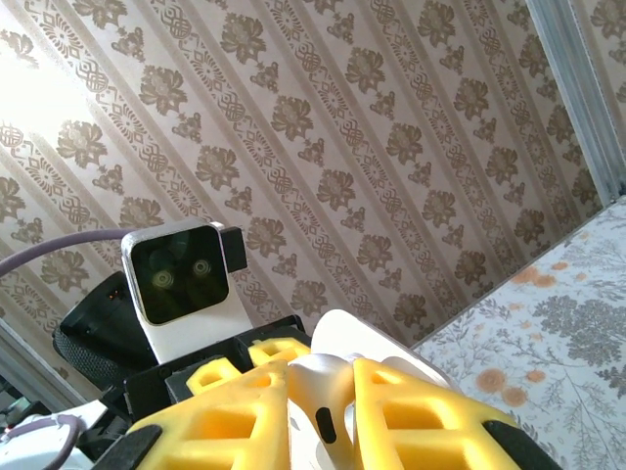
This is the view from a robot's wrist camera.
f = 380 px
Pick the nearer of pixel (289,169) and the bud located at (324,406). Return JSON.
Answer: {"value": "bud located at (324,406)"}
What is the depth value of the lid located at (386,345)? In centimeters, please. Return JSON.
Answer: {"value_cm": 10.4}
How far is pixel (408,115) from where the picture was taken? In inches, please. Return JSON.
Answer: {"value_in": 25.3}
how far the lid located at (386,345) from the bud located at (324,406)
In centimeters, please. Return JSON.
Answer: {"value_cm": 2.4}
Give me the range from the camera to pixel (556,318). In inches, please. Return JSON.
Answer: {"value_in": 21.1}
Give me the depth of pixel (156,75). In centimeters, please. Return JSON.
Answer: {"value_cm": 55.7}
